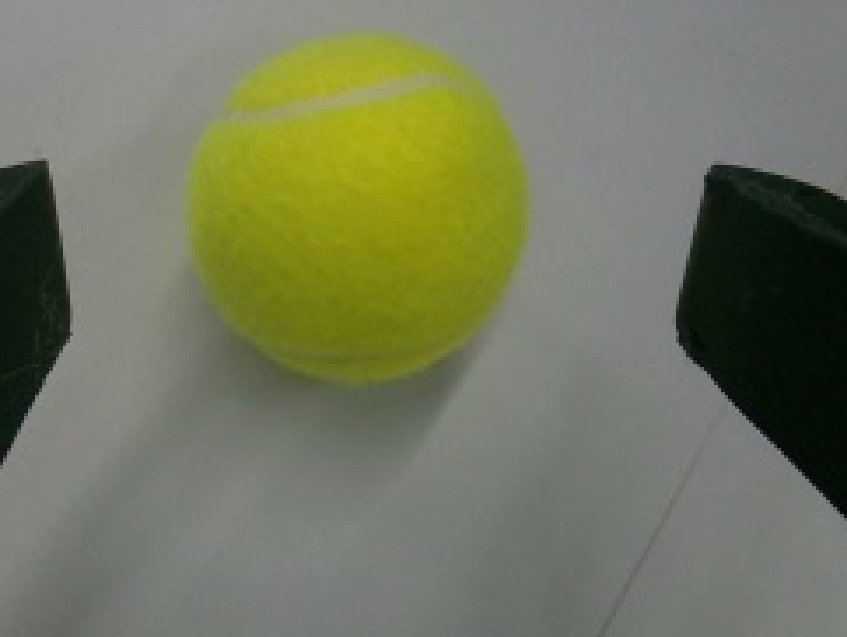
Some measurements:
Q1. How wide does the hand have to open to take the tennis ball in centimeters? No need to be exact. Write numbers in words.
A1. Six centimetres.

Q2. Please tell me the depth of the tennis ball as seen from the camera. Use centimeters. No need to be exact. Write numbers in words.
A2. Twelve centimetres.

